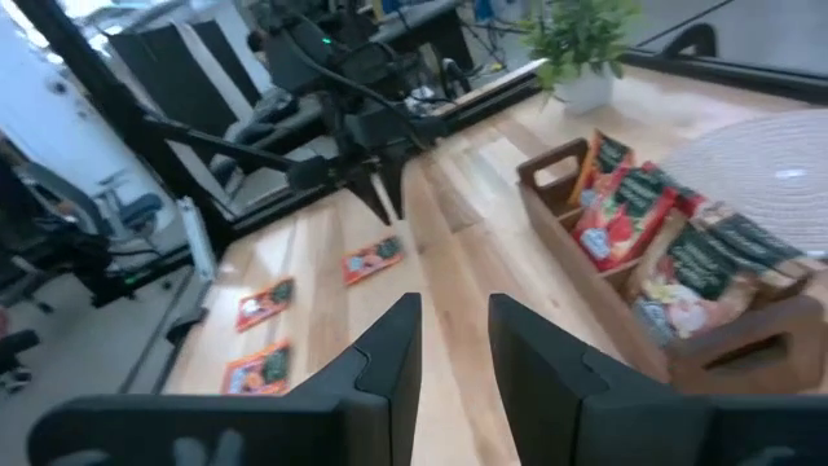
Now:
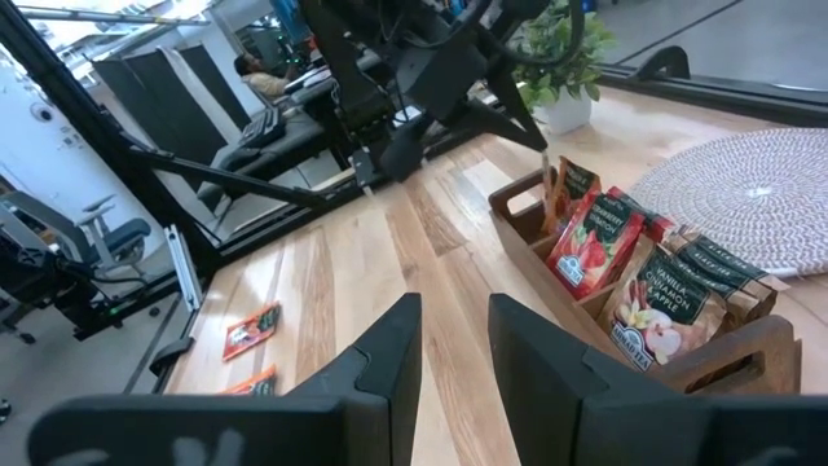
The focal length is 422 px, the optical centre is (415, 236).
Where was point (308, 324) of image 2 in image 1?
[321, 298]
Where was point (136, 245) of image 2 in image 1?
[149, 219]
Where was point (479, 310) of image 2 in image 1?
[494, 287]
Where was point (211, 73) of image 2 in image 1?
[223, 48]
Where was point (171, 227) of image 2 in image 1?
[185, 199]
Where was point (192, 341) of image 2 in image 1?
[205, 311]
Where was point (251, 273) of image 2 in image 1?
[264, 247]
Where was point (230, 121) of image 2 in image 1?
[242, 97]
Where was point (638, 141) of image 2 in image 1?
[662, 121]
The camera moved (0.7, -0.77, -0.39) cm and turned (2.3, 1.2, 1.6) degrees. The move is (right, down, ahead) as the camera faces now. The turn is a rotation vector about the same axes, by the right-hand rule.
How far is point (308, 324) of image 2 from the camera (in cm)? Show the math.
Same point in image 1: (321, 298)
Lens distortion: small
Without the rotation = (321, 298) rotated by (-2.3, -1.2, -1.6) degrees = (313, 319)
Parallax in x = 313 - 308 = 5 px, too small to triangulate
Depth by eye ≈ 47.9 cm
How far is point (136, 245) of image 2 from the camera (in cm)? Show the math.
Same point in image 1: (149, 219)
Lens distortion: small
Without the rotation = (149, 219) rotated by (-2.3, -1.2, -1.6) degrees = (136, 243)
Parallax in y = 243 - 245 = -2 px, too small to triangulate
Depth by eye ≈ 301.7 cm
